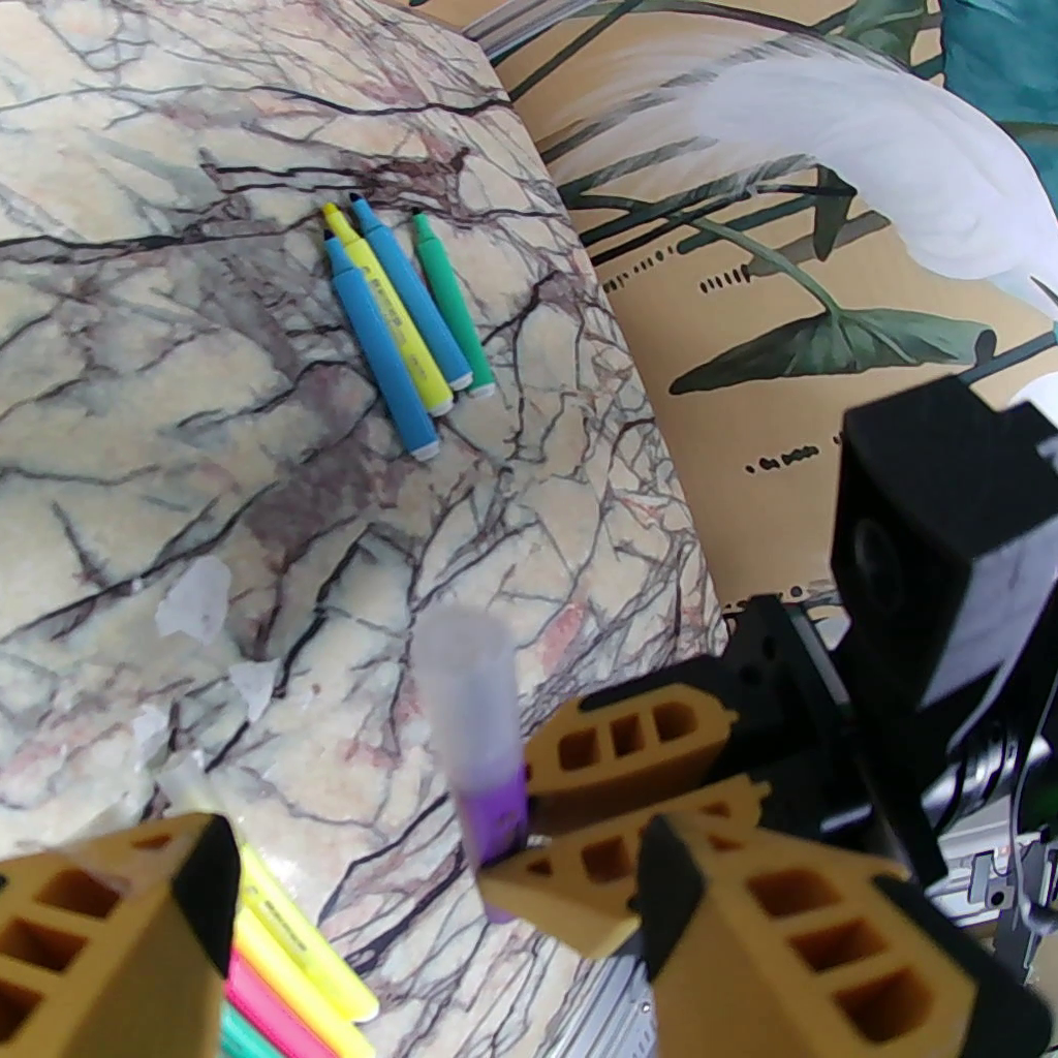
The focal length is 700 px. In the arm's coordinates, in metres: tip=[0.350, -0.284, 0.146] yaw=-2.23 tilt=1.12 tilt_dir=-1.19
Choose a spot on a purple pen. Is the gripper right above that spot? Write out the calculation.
Purple pen: at (472, 751)
Where the gripper would land: (83, 788)
Offset right in the image: about 0.016 m
Offset up in the image: about 0.011 m
Image right, in the arm's axes = (cos(yaw), sin(yaw)) = (cos(-2.23), sin(-2.23)) = (-0.612, -0.790)
Image up, in the arm's axes = (-sin(yaw), cos(yaw)) = (0.790, -0.612)
Move = offset right * image right + offset up * image up = 0.016 * (-0.612, -0.790) + 0.011 * (0.790, -0.612) = (-0.001, -0.019) m
Target = tip + move = (0.350, -0.284) + (-0.001, -0.019) = (0.349, -0.303) m
Distance to move = sqrt((-0.001)^2 + (-0.019)^2) = 0.019 m
Lined up (within 0.02 m)? 0.019 < 0.02, so yes
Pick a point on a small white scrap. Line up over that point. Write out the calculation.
Small white scrap: at (192, 608)
Where the gripper would land: (83, 788)
Offset right in the image: about 0.035 m
Offset up in the image: about 0.065 m
Image right, in the arm's axes = (cos(yaw), sin(yaw)) = (cos(-2.23), sin(-2.23)) = (-0.612, -0.790)
Image up, in the arm's axes = (-sin(yaw), cos(yaw)) = (0.790, -0.612)
Move = offset right * image right + offset up * image up = 0.035 * (-0.612, -0.790) + 0.065 * (0.790, -0.612) = (0.030, -0.067) m
Target = tip + move = (0.350, -0.284) + (0.030, -0.067) = (0.380, -0.351) m
Distance to move = sqrt(0.030^2 + (-0.067)^2) = 0.073 m
Lined up already (within 0.02 m)? 0.073 >= 0.02, so no
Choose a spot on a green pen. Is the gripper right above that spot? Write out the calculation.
Green pen: at (431, 251)
Where the gripper would land: (83, 788)
Offset right in the image: about 0.142 m
Offset up in the image: about 0.293 m
Image right, in the arm's axes = (cos(yaw), sin(yaw)) = (cos(-2.23), sin(-2.23)) = (-0.612, -0.790)
Image up, in the arm's axes = (-sin(yaw), cos(yaw)) = (0.790, -0.612)
Move = offset right * image right + offset up * image up = 0.142 * (-0.612, -0.790) + 0.293 * (0.790, -0.612) = (0.145, -0.291) m
Target = tip + move = (0.350, -0.284) + (0.145, -0.291) = (0.495, -0.575) m
Distance to move = sqrt(0.145^2 + (-0.291)^2) = 0.325 m
Lined up (within 0.02 m)? 0.325 >= 0.02, so no
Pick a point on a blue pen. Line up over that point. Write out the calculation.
Blue pen: at (407, 284)
Where the gripper would land: (83, 788)
Offset right in the image: about 0.121 m
Offset up in the image: about 0.252 m
Image right, in the arm's axes = (cos(yaw), sin(yaw)) = (cos(-2.23), sin(-2.23)) = (-0.612, -0.790)
Image up, in the arm's axes = (-sin(yaw), cos(yaw)) = (0.790, -0.612)
Move = offset right * image right + offset up * image up = 0.121 * (-0.612, -0.790) + 0.252 * (0.790, -0.612) = (0.125, -0.250) m
Target = tip + move = (0.350, -0.284) + (0.125, -0.250) = (0.475, -0.534) m
Distance to move = sqrt(0.125^2 + (-0.250)^2) = 0.280 m
Lined up already (within 0.02 m)? 0.280 >= 0.02, so no
